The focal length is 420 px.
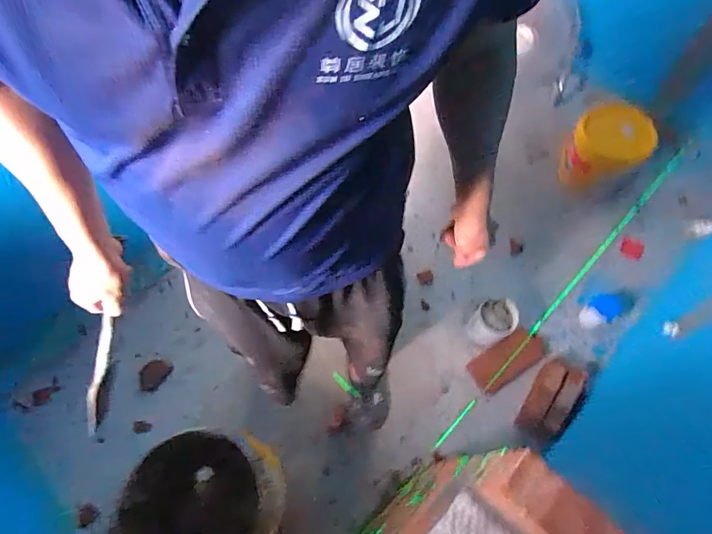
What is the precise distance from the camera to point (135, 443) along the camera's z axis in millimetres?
1256

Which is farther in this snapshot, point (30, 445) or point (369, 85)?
point (30, 445)

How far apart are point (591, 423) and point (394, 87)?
155.9 centimetres

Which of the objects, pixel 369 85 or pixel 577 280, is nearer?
pixel 369 85

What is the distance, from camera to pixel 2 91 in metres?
0.39

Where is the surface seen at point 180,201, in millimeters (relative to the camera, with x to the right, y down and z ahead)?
(-137, -51, 330)

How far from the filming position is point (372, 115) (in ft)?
0.92

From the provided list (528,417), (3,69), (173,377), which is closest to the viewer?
(3,69)

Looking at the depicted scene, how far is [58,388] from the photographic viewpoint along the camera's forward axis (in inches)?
52.70

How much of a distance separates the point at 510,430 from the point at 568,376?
23.2 cm

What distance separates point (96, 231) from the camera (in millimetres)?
539

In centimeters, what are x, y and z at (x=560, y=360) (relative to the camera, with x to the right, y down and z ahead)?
(61.2, 28.0, 125.9)

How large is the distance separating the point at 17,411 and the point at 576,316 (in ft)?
5.61

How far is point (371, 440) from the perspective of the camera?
1.21 meters

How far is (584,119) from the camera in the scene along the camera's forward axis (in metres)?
1.44

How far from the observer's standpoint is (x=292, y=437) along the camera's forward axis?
1.23m

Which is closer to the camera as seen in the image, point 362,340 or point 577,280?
point 362,340

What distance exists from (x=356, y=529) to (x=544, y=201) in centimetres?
124.8

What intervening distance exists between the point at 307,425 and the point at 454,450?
1.382ft

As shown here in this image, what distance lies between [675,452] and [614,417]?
0.667ft

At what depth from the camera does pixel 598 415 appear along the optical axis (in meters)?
1.42

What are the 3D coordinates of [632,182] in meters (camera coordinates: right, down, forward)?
(0.928, -0.284, 1.414)

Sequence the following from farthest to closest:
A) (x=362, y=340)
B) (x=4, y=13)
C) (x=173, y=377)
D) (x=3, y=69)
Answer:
(x=173, y=377) → (x=362, y=340) → (x=3, y=69) → (x=4, y=13)
